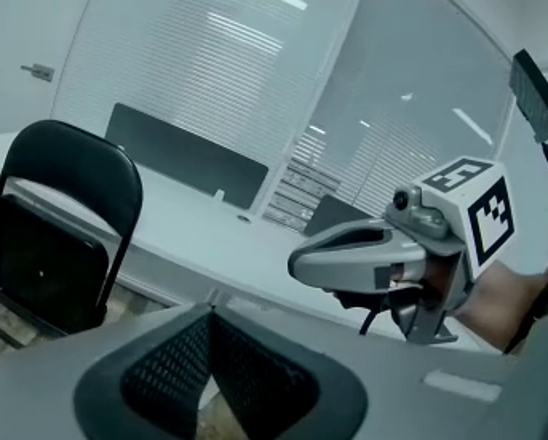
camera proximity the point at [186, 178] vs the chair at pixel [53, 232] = the chair at pixel [53, 232]
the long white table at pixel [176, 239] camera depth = 65.5 centimetres
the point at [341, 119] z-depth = 111.5 centimetres
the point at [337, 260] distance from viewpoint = 19.3 centimetres
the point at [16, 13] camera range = 54.6 centimetres
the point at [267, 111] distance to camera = 104.3 centimetres
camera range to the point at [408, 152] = 123.7 centimetres
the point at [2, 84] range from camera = 67.8 centimetres
